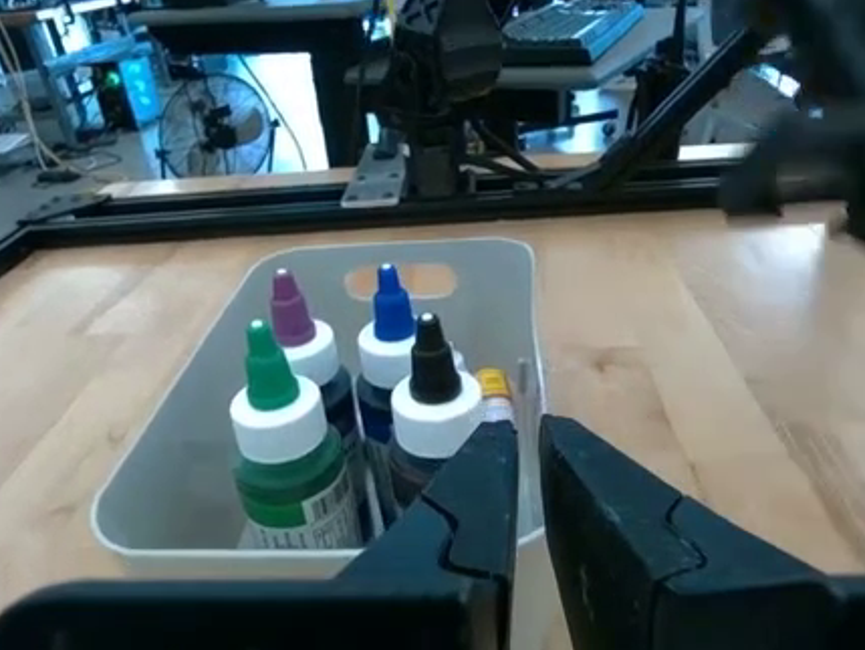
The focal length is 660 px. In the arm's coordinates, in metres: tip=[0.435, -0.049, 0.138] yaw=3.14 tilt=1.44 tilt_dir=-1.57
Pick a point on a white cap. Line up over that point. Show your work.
White cap: pixel (281, 435)
Where the gripper would land: below the picture
Error right in the picture ≈ -0.065 m
Error up in the picture ≈ 0.065 m
Picture right, in the arm's axes = (cos(yaw), sin(yaw)) = (cos(3.14), sin(3.14)) = (-1.000, 0.002)
Picture up, in the arm's axes = (-sin(yaw), cos(yaw)) = (-0.002, -1.000)
Move = error right × picture right + error up × picture up = -0.065 × (-1.000, 0.002) + 0.065 × (-0.002, -1.000) = (0.065, -0.065) m
Goal = tip + move = (0.435, -0.049) + (0.065, -0.065) = (0.500, -0.114) m
Length of the move = √(0.065² + (-0.065)²) = 0.092 m
Lined up to begin with (within 0.02 m)? 0.092 ≥ 0.02, so no
